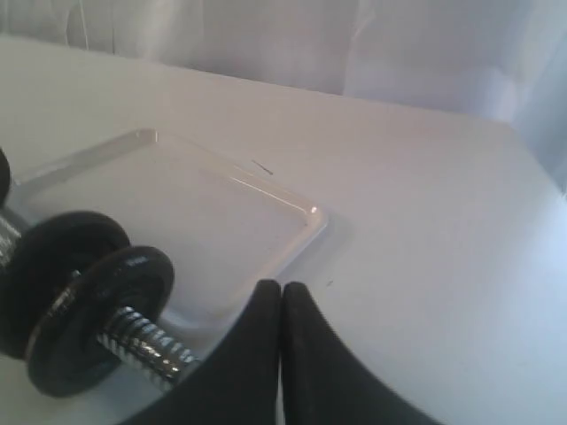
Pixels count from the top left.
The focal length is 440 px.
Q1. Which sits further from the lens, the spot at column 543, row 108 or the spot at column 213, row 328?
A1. The spot at column 543, row 108 is more distant.

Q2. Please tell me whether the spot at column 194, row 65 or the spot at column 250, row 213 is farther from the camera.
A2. The spot at column 194, row 65.

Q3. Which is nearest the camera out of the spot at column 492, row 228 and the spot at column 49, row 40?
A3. That would be the spot at column 492, row 228.

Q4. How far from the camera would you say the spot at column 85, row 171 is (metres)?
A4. The depth is 0.470 meters.

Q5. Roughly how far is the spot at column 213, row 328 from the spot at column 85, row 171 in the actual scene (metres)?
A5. That's roughly 0.252 meters.

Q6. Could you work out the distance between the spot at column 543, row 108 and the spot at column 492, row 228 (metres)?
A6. About 0.331 meters apart.

